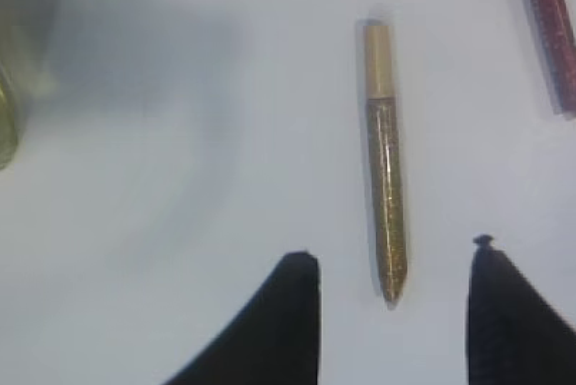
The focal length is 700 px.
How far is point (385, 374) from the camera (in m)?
0.340
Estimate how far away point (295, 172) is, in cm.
32.4
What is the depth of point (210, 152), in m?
0.319
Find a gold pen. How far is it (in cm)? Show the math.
Position in the image: (378, 47)
Edge pixels: (374, 20), (395, 303)
Apparent size = √((395 − 374)² + (303 − 20)²) = 284 px
Actual size ≈ 12.8 cm
Distance from the camera = focal length × actual size / apparent size = 700 × 12.8 / 284 = 31.5 cm
